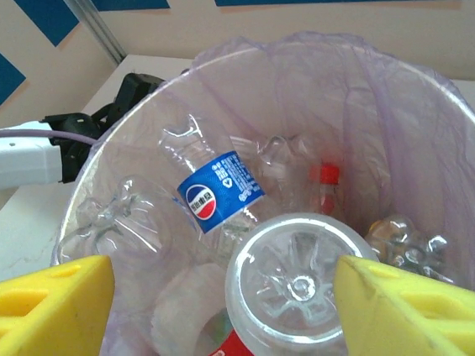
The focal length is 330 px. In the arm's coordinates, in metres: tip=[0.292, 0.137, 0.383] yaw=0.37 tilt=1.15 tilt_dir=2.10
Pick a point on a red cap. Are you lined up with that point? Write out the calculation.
Red cap: pixel (328, 175)
Spot straight below the gripper: (272, 320)
Offset right in the image ≈ 0.042 m
Offset up in the image ≈ 0.155 m
Image right, in the arm's axes = (cos(yaw), sin(yaw)) = (cos(0.37), sin(0.37)) = (0.932, 0.362)
Image up, in the arm's axes = (-sin(yaw), cos(yaw)) = (-0.362, 0.932)
Move = offset right × image right + offset up × image up = 0.042 × (0.932, 0.362) + 0.155 × (-0.362, 0.932) = (-0.017, 0.160) m
Goal = tip + move = (0.292, 0.137) + (-0.017, 0.160) = (0.275, 0.297) m
Length of the move = √((-0.017)² + 0.160²) = 0.161 m
Lined up (within 0.02 m)? 0.161 ≥ 0.02, so no
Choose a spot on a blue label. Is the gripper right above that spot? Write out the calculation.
Blue label: pixel (220, 191)
Spot straight below the gripper: (272, 320)
Offset right in the image ≈ -0.037 m
Offset up in the image ≈ 0.094 m
Image right, in the arm's axes = (cos(yaw), sin(yaw)) = (cos(0.37), sin(0.37)) = (0.932, 0.362)
Image up, in the arm's axes = (-sin(yaw), cos(yaw)) = (-0.362, 0.932)
Move = offset right × image right + offset up × image up = -0.037 × (0.932, 0.362) + 0.094 × (-0.362, 0.932) = (-0.069, 0.074) m
Goal = tip + move = (0.292, 0.137) + (-0.069, 0.074) = (0.223, 0.211) m
Length of the move = √((-0.069)² + 0.074²) = 0.101 m
Lined up (within 0.02 m)? 0.101 ≥ 0.02, so no
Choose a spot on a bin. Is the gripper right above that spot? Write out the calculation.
Bin: pixel (356, 86)
Spot straight below the gripper: (272, 320)
Offset right in the image ≈ 0.072 m
Offset up in the image ≈ 0.164 m
Image right, in the arm's axes = (cos(yaw), sin(yaw)) = (cos(0.37), sin(0.37)) = (0.932, 0.362)
Image up, in the arm's axes = (-sin(yaw), cos(yaw)) = (-0.362, 0.932)
Move = offset right × image right + offset up × image up = 0.072 × (0.932, 0.362) + 0.164 × (-0.362, 0.932) = (0.008, 0.179) m
Goal = tip + move = (0.292, 0.137) + (0.008, 0.179) = (0.300, 0.316) m
Length of the move = √(0.008² + 0.179²) = 0.179 m
Lined up (within 0.02 m)? 0.179 ≥ 0.02, so no
